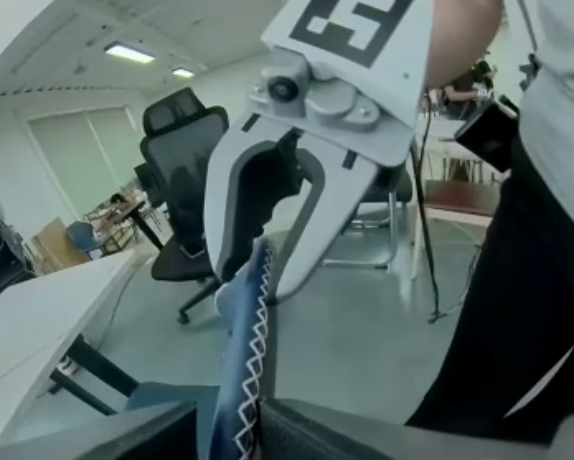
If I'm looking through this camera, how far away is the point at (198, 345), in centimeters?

117.5 cm

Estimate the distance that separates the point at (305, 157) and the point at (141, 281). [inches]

91.0 in

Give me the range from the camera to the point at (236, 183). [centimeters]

16.2 cm

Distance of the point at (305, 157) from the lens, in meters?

0.162 m

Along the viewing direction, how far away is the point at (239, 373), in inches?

3.8 in

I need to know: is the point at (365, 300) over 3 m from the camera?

no

